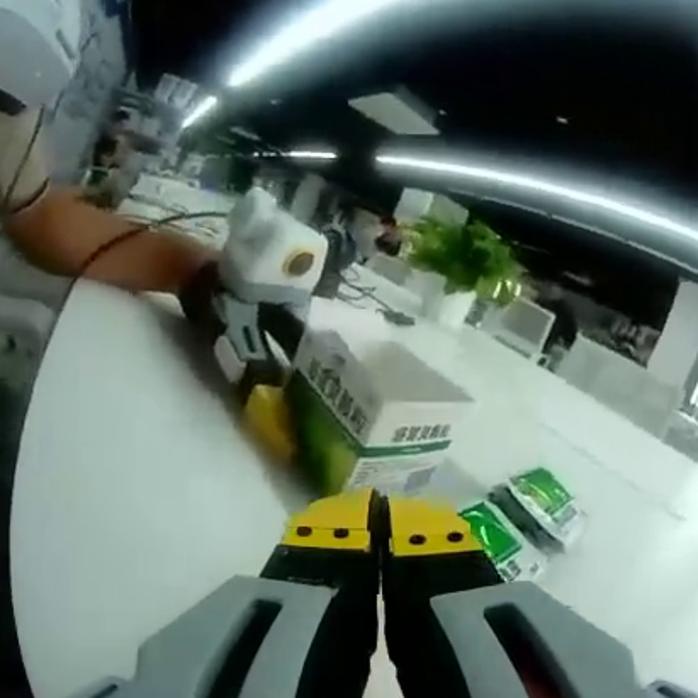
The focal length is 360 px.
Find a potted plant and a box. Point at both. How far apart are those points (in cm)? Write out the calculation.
Potted plant: pixel (467, 257), depth ≈ 91.5 cm
Box: pixel (379, 422), depth ≈ 16.4 cm
Offset in the image plane ≈ 29.0 cm
Depth offset = 91.5 − 16.4 = 75.1 cm
Straight-line distance = √(offset in the image plane² + depth offset²) = √(29.0² + 75.1²) = 80.5 cm
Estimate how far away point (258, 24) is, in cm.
249.1
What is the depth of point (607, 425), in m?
0.67
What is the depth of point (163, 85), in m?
3.33
